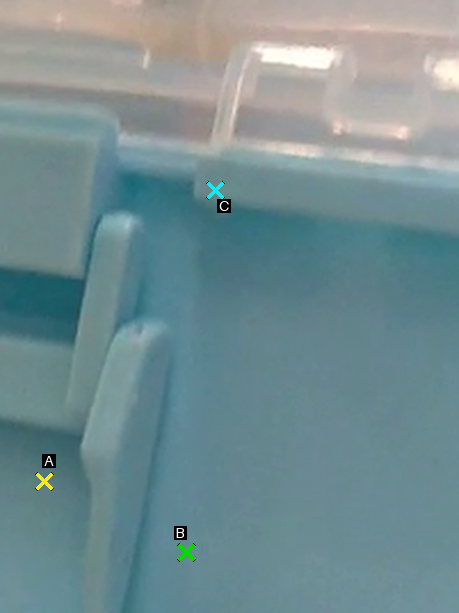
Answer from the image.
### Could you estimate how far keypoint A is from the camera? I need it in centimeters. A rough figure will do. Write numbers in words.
eight centimetres

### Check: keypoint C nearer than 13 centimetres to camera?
yes

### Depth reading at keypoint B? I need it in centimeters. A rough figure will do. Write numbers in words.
eight centimetres

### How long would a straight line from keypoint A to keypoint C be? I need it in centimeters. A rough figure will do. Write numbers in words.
three centimetres

